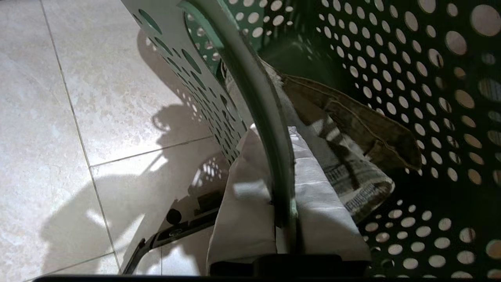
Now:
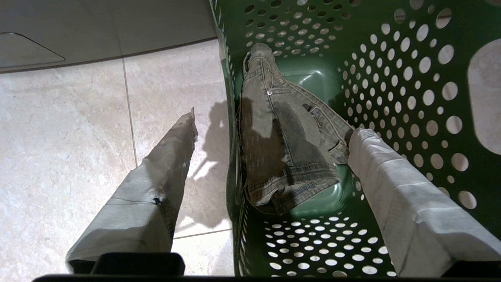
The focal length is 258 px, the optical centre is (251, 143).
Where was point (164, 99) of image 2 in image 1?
[89, 36]
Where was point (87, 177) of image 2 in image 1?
[18, 112]
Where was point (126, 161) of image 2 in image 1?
[58, 94]
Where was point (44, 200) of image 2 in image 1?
out of view
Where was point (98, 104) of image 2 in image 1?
[18, 41]
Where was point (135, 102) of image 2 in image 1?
[59, 39]
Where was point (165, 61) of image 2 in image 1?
[85, 0]
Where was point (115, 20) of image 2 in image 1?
out of view
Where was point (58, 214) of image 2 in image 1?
out of view
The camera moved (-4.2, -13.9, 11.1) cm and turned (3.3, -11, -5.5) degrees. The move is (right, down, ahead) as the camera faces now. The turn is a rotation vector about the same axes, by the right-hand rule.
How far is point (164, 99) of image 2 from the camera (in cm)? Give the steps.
In image 1: (89, 36)
Lens distortion: small
With the camera's turn undone = (89, 36) rotated by (-3.3, 11, 5.5) degrees = (163, 50)
Disparity in y = 50 − 99 = -49 px
Pixels from centre = 50 − 143 = -93 px
Depth = (focal length × move down − pixels from centre × move ahead) ÷ disparity = (258 × (-13.9) − (-93) × 11.1) ÷ (-49) = (-3586.2 − (-1032.3)) ÷ (-49) = -2553.9 ÷ (-49) = 52.1 cm
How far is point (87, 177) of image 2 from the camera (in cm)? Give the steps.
In image 1: (18, 112)
Lens distortion: small
With the camera's turn undone = (18, 112) rotated by (-3.3, 11, 5.5) degrees = (99, 113)
Disparity in y = 113 − 177 = -64 px
Pixels from centre = 113 − 143 = -30 px
Depth = (focal length × move down − pixels from centre × move ahead) ÷ disparity = (258 × (-13.9) − (-30) × 11.1) ÷ (-64) = (-3586.2 − (-333)) ÷ (-64) = -3253.2 ÷ (-64) = 50.8 cm
